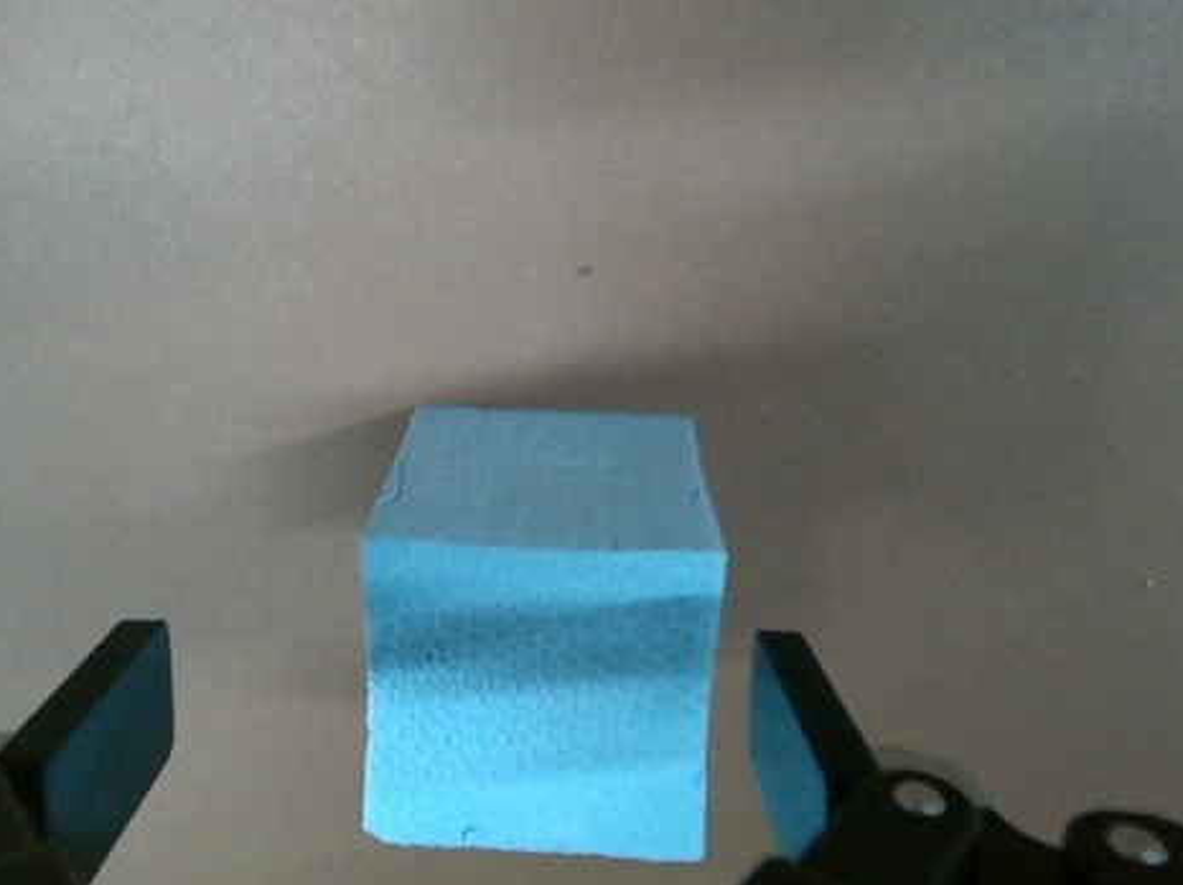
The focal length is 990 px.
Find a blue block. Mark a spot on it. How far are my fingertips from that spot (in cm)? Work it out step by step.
Where the fingertips would meet: pixel (462, 686), depth ~ 16.4 cm
Blue block: pixel (543, 545), depth ~ 15.1 cm
Ahead = object depth - fingertip depth = 15.1 - 16.4 = -1.3 cm
Right of the fingertips ~ 1.3 cm
Down from the fingertips ~ -2.7 cm
Straight-line distance = sqrt(ahead**2 + right**2 + down**2) = sqrt((-1.3)**2 + 1.3**2 + (-2.7)**2) = 3.3 cm
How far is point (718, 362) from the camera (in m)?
0.203
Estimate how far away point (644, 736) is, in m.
0.156
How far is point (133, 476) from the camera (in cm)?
21.8
